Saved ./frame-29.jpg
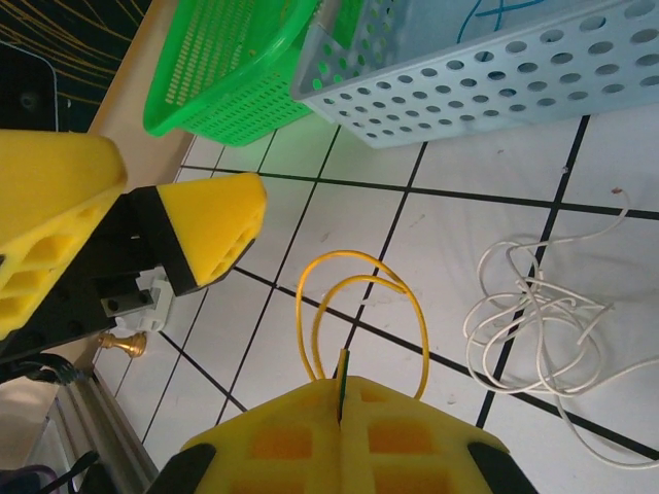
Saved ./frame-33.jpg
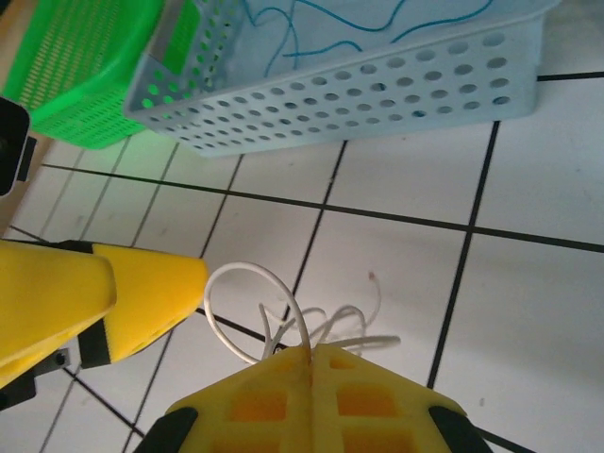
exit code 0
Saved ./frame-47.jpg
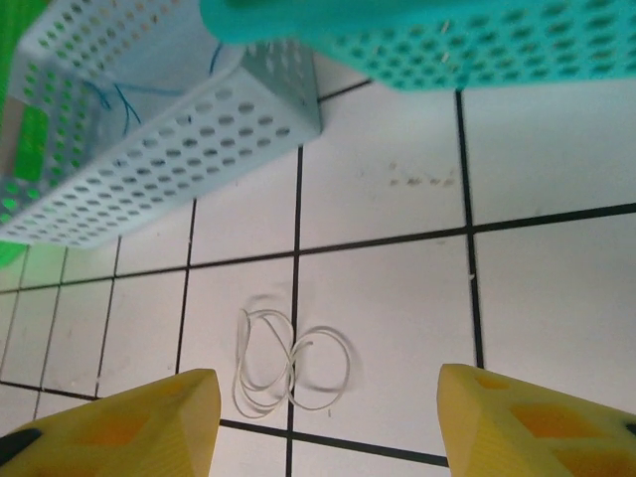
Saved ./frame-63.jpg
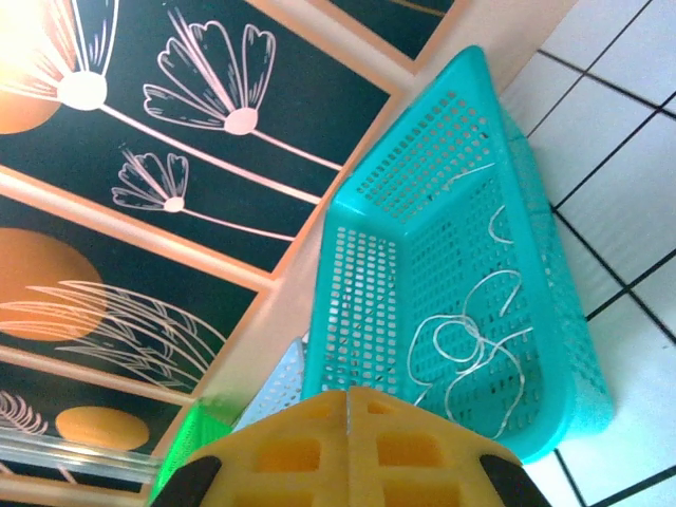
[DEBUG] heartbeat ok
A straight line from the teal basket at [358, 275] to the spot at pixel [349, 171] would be fourteen centimetres long.
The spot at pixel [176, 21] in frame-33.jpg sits thirty-three centimetres from the camera.
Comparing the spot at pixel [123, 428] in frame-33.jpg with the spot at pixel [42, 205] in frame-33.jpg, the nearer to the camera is the spot at pixel [123, 428] in frame-33.jpg.
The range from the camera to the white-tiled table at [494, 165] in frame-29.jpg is twenty-five centimetres.
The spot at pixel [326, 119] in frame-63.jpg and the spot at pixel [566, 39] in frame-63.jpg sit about twenty-six centimetres from each other.
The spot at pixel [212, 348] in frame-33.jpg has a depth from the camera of twenty-seven centimetres.
